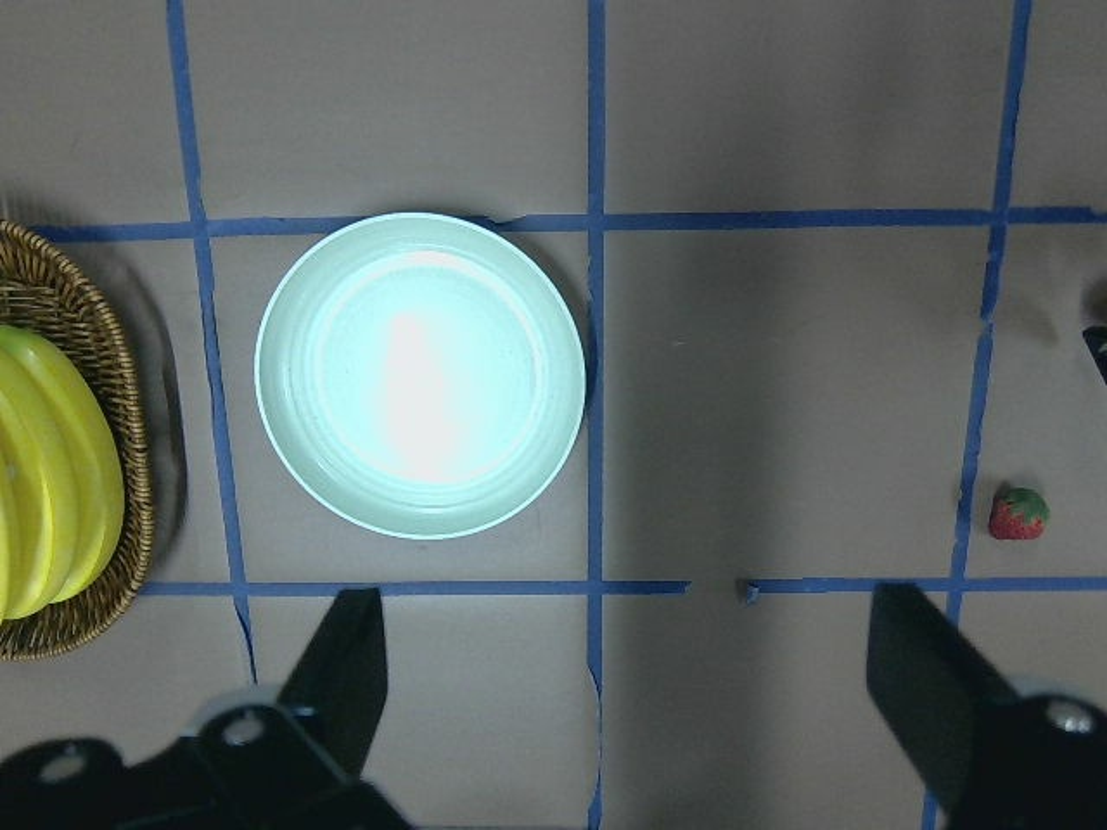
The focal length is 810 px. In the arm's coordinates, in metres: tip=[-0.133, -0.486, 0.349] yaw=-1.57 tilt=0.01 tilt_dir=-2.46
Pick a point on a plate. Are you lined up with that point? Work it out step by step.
Plate: pixel (421, 362)
Spot straight below the gripper: (597, 358)
Offset right in the image ≈ -0.107 m
Offset up in the image ≈ 0.000 m
Image right, in the arm's axes = (cos(yaw), sin(yaw)) = (cos(-1.57), sin(-1.57)) = (0.001, -1.000)
Image up, in the arm's axes = (-sin(yaw), cos(yaw)) = (1.000, 0.001)
Move = offset right × image right + offset up × image up = -0.107 × (0.001, -1.000) + 0.000 × (1.000, 0.001) = (0.000, 0.107) m
New position = tip + move = (-0.133, -0.486) + (0.000, 0.107) = (-0.133, -0.379) m
Length of the move = √(0.000² + 0.107²) = 0.107 m
Lined up (within 0.02 m)? 0.107 ≥ 0.02, so no
